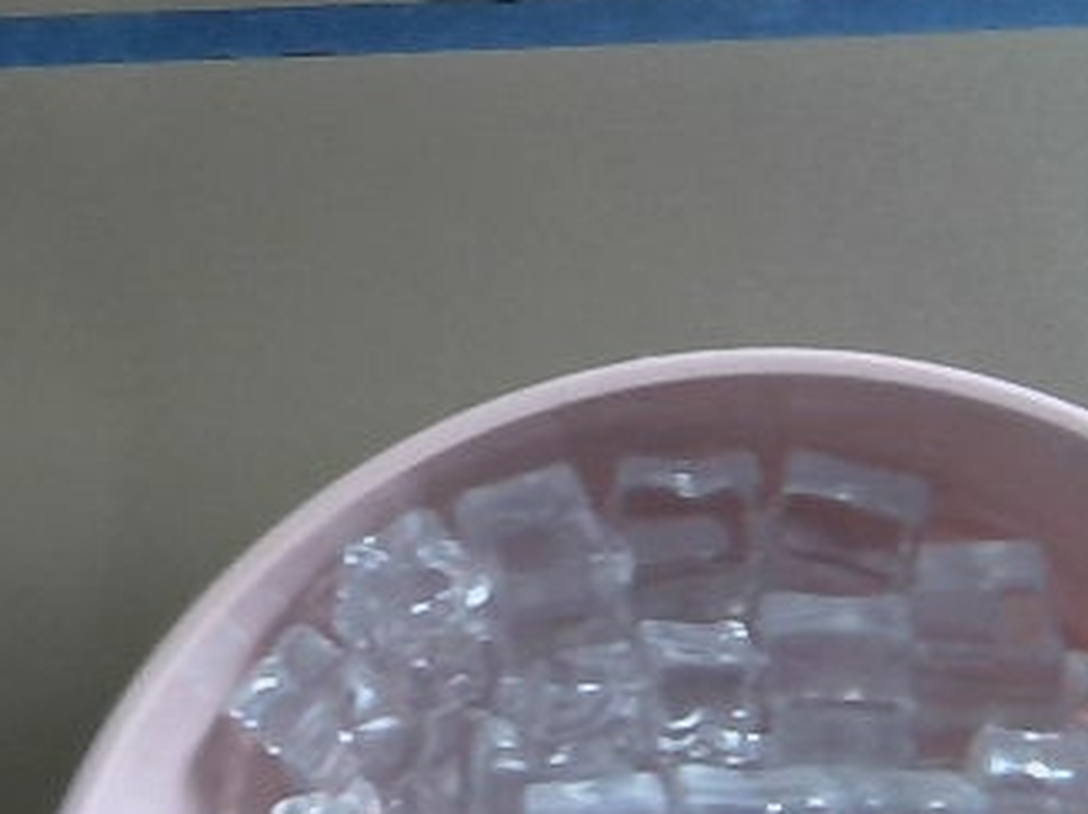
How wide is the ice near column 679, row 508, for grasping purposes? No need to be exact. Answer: 2 cm
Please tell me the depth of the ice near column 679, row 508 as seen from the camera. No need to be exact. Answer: 25 cm
